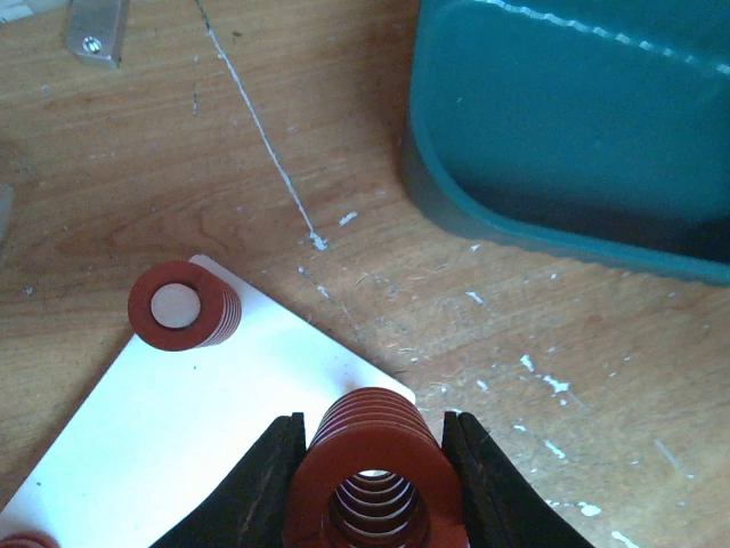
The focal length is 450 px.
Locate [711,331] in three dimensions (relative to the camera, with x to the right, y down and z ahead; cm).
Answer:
(19.5, 3.0, 25.3)

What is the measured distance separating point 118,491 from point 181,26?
217mm

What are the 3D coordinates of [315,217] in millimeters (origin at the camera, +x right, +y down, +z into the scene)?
(-28, -31, 221)

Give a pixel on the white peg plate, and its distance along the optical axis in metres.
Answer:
[148,445], 0.184 metres

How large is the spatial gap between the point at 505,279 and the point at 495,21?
0.14m

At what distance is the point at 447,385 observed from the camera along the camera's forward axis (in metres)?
0.22

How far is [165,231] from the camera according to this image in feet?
0.68

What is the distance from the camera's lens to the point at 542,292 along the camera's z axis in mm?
237

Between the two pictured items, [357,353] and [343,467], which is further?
[357,353]

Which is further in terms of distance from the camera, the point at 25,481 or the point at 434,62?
the point at 434,62

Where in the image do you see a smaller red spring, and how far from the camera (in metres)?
[183, 306], 0.137 metres

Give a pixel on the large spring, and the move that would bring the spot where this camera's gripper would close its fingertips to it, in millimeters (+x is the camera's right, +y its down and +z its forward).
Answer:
(371, 462), offset (-1, 1, -12)

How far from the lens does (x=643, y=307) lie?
24.7cm

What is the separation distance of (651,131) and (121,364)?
304 millimetres

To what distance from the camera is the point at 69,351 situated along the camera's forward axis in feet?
0.64

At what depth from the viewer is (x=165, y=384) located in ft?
0.61

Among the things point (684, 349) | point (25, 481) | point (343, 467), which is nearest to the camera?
point (343, 467)

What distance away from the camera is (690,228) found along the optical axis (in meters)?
0.25

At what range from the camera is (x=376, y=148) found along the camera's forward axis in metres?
0.23

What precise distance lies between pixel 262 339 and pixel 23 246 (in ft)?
0.38
